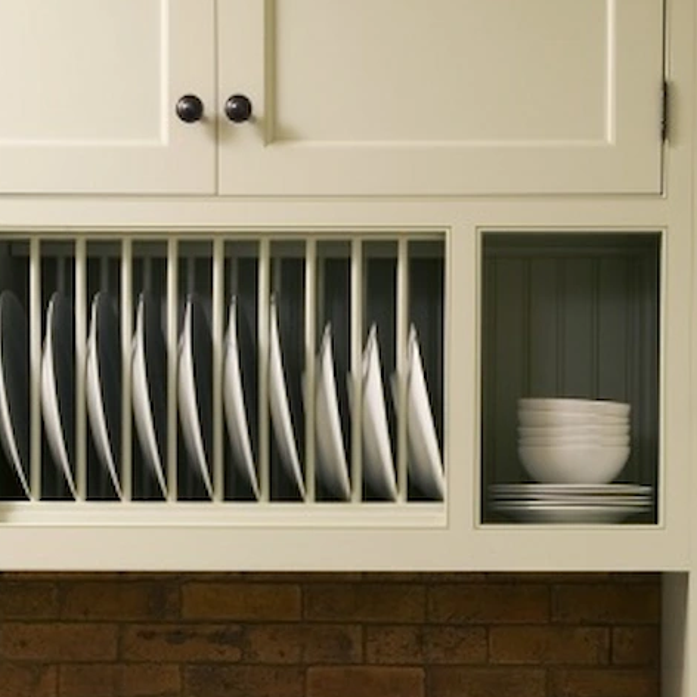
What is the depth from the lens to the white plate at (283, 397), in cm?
225.8
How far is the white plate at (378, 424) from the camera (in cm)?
225.6
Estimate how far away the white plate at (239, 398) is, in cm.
226.2
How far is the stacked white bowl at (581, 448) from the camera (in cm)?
228.5
